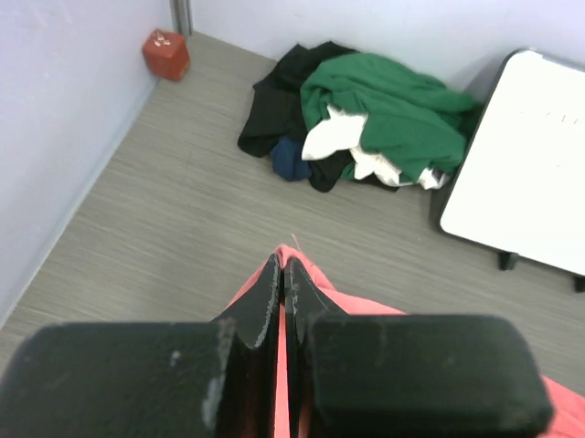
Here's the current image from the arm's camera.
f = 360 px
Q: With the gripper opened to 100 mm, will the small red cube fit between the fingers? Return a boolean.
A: true
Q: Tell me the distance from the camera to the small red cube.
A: 592 mm
